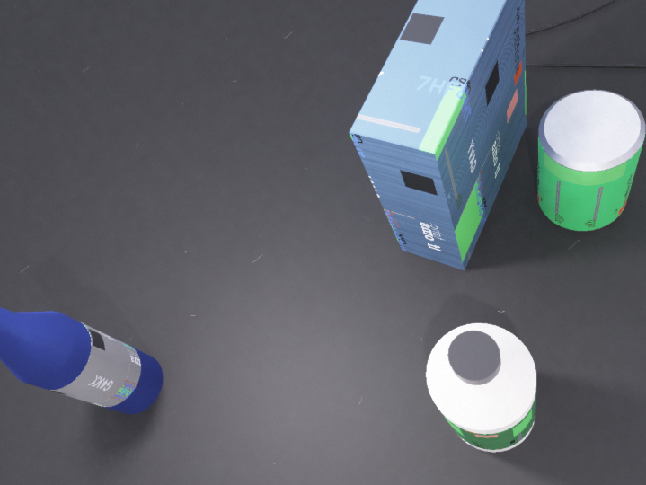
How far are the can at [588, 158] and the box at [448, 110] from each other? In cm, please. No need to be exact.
13
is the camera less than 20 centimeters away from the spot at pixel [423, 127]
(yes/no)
no
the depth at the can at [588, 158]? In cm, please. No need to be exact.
45
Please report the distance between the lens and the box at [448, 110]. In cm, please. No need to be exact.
39
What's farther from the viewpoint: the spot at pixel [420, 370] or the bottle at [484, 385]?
spot at pixel [420, 370]
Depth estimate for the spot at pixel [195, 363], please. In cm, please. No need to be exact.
60
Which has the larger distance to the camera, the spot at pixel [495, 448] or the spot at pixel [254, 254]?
spot at pixel [254, 254]
